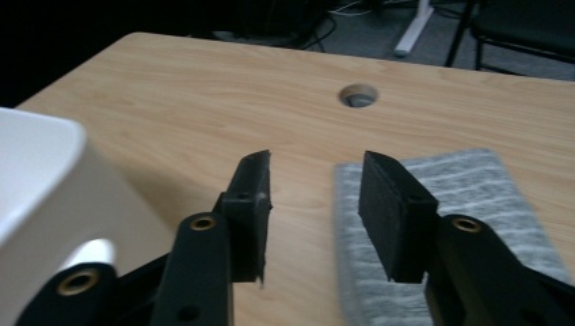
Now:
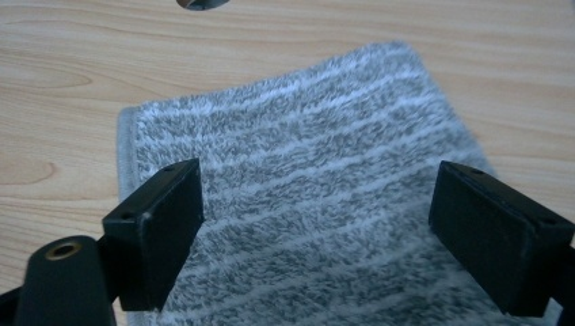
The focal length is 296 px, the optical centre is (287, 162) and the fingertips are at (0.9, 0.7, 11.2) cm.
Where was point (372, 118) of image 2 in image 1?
[469, 188]
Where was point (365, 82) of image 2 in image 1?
[466, 168]
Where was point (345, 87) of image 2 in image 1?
[454, 169]
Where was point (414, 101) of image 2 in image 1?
[495, 182]
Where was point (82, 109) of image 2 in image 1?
[288, 158]
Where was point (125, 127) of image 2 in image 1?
[339, 173]
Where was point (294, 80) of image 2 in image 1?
[426, 162]
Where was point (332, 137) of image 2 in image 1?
[446, 194]
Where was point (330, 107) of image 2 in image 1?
[445, 179]
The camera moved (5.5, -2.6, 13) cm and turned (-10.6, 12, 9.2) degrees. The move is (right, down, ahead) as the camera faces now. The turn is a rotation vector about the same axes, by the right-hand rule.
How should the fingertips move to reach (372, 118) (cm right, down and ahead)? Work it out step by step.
Same point in image 1: (469, 188)
Lens distortion: small, but the point shifts too little to triangulate reliably
Depth ≈ 12.2 cm
Right of the camera = (x − centre x) × depth / focal length = (372 − 287) × 12.2 / 296 = 3.5 cm
Down from the camera = (y − centre y) × depth / focal length = (118 − 162) × 12.2 / 296 = -1.8 cm
Offset = (right, down, depth) − fingertips = (3.5, -1.8, 12.2) − (0.9, 0.7, 11.2) = (2.6, -2.5, 1.0) cm
Would the fingertips close on that exact spot? no
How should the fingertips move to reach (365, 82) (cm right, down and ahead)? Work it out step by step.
Same point in image 1: (466, 168)
Lens distortion: small, but the point shifts too little to triangulate reliably
Depth ≈ 12.6 cm
Right of the camera = (x − centre x) × depth / focal length = (365 − 287) × 12.6 / 296 = 3.3 cm
Down from the camera = (y − centre y) × depth / focal length = (82 − 162) × 12.6 / 296 = -3.4 cm
Offset = (right, down, depth) − fingertips = (3.3, -3.4, 12.6) − (0.9, 0.7, 11.2) = (2.4, -4.1, 1.4) cm
Would the fingertips close on that exact spot? no
